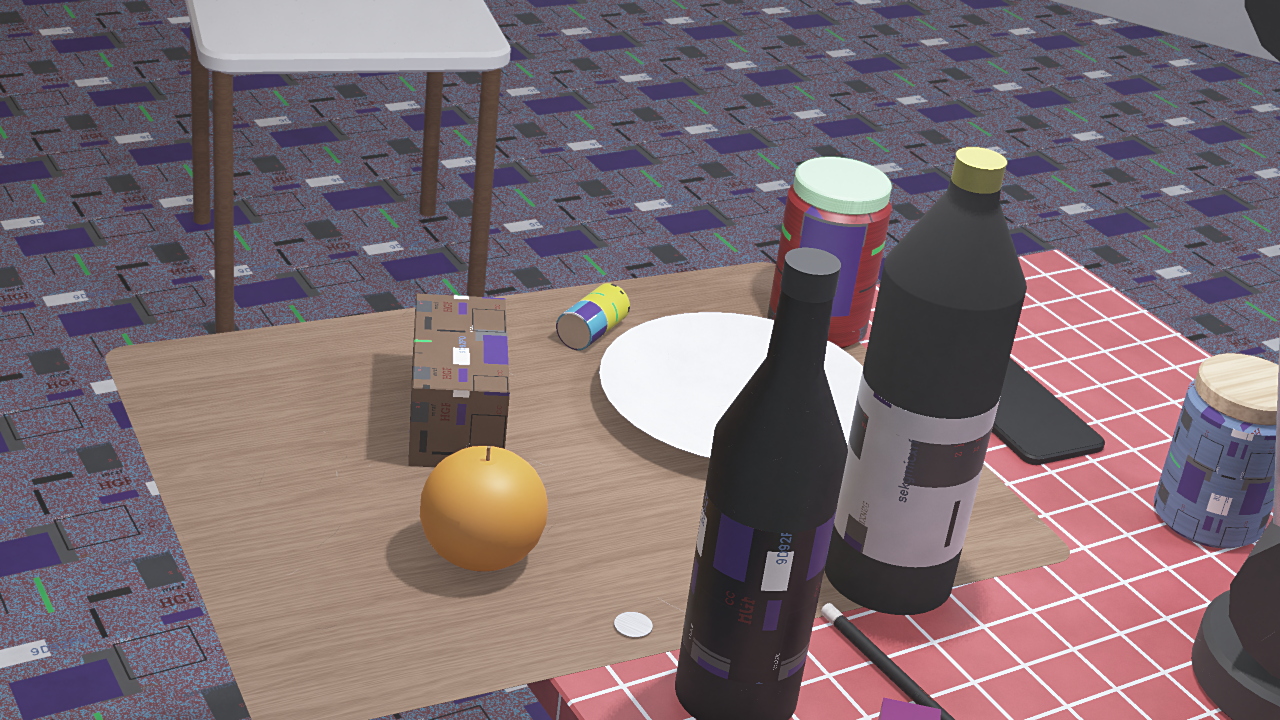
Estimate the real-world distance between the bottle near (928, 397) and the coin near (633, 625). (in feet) Somewhere around 0.8ft.
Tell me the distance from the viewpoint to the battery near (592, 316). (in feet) Close to 4.7ft.
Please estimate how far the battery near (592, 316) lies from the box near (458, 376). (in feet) Estimated: 0.6ft.
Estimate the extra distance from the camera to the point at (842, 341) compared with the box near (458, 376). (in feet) 0.7ft farther.
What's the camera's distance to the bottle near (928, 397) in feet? Roughly 3.7ft.
